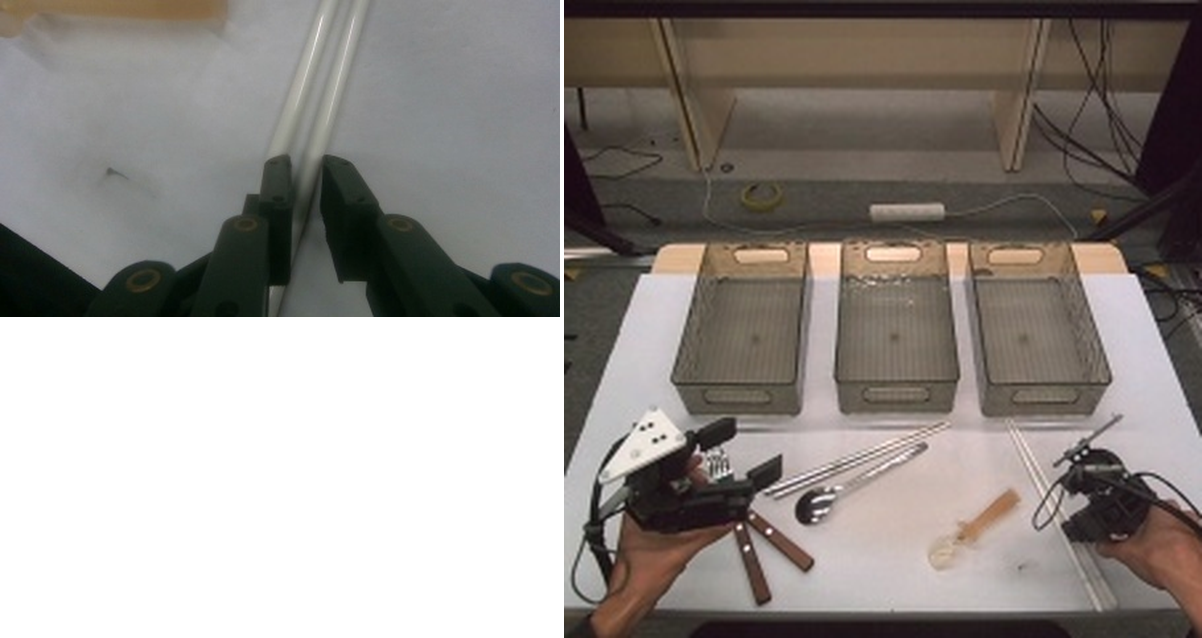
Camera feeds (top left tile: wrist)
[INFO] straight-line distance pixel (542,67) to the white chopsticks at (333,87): 0.076m.
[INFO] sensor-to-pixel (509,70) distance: 0.105m.
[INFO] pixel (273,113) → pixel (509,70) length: 0.088m.
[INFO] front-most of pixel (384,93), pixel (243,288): Pixel (243,288).
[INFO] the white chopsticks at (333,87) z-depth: 0.108m.
